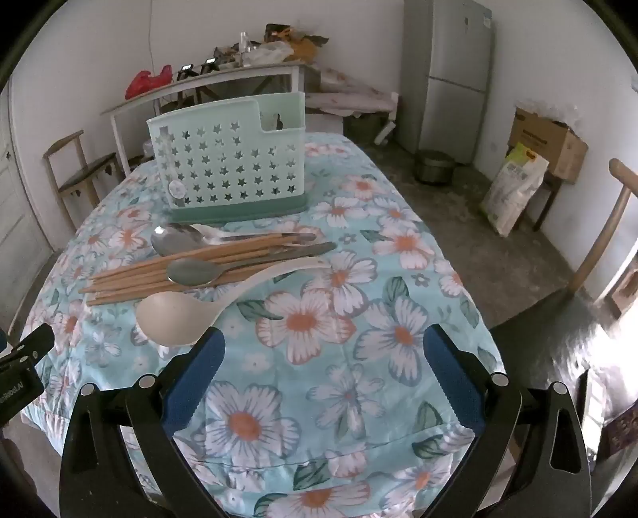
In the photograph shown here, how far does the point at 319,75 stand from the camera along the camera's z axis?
165.0 centimetres

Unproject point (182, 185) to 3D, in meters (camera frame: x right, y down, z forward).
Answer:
(-0.160, -0.084, 0.228)

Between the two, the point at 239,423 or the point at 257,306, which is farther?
the point at 257,306

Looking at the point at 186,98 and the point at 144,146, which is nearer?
the point at 144,146

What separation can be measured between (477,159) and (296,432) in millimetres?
2473

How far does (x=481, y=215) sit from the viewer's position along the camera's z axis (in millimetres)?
1263

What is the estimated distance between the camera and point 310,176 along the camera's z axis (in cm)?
34.6

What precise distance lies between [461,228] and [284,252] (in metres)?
1.20

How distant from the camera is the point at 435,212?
1245 mm

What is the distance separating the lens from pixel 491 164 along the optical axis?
165.3 cm

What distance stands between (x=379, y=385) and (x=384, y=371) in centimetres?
1.1

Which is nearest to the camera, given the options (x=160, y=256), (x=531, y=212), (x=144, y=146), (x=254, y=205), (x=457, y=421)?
(x=457, y=421)

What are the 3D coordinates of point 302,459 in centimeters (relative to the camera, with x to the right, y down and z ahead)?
(-1.4, 11.5, 10.6)

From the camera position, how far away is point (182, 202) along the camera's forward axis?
24.6 cm

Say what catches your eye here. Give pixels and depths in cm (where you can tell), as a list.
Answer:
- cream plastic ladle [175, 318]
- knife [307, 251]: 23.5 cm
- fridge [446, 75]: 130.7 cm
- cardboard box [546, 143]
- floral tablecloth [358, 358]: 15.7 cm
- bag [512, 187]: 98.3 cm

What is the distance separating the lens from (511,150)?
1019 millimetres

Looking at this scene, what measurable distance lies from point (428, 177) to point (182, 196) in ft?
5.05

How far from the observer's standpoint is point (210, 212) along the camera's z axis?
0.835 ft
